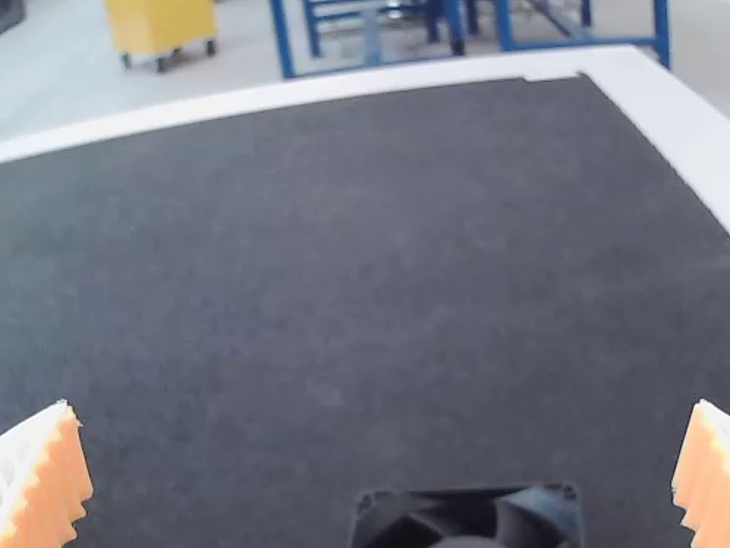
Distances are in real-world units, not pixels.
Determine the distance from pixel (465, 466) to pixel (81, 544).
=> about 19.3 centimeters
Depth of pixel (81, 544) from the viewer?
=> about 35.6 centimeters
Need to know the nearer one: pixel (547, 232) or pixel (465, 466).
=> pixel (465, 466)
How far do you reckon pixel (547, 232) is from pixel (588, 52)?
=> about 55.7 centimeters
Which is closer: pixel (393, 94), pixel (393, 418)?
=> pixel (393, 418)
Which object has the greater depth, pixel (54, 116) or pixel (588, 52)?
=> pixel (54, 116)
Find the real distance, not the image one, between pixel (393, 418) and pixel (393, 94).
=> about 60.1 centimeters
